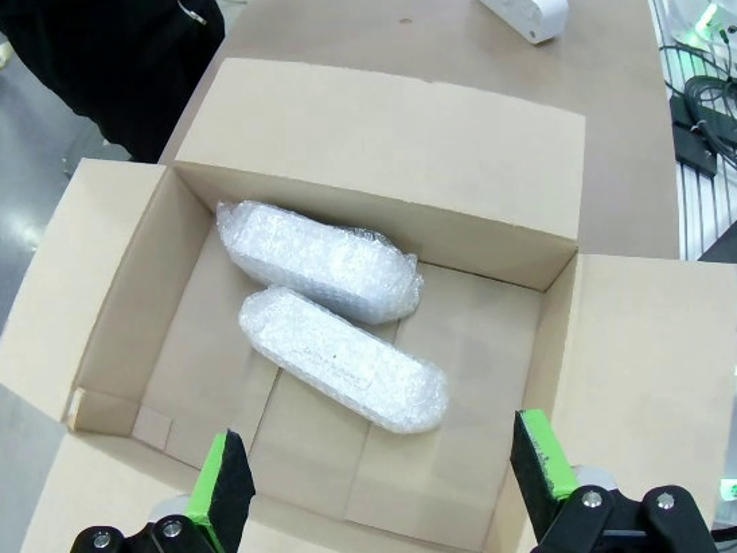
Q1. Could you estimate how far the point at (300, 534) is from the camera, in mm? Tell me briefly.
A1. From the viewpoint of this photo, the point at (300, 534) is 294 mm away.

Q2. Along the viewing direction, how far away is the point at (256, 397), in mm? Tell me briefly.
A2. The point at (256, 397) has a depth from the camera of 422 mm.

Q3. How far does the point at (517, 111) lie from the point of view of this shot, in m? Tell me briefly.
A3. Looking through the camera, the point at (517, 111) is about 0.382 m away.

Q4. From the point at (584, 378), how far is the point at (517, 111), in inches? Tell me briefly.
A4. The estimated distance from the point at (517, 111) to the point at (584, 378) is 8.8 in.

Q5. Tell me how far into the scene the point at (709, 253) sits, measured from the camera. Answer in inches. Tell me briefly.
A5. From the lens, the point at (709, 253) is about 23.2 in away.

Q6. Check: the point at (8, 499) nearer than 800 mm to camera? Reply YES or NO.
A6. NO

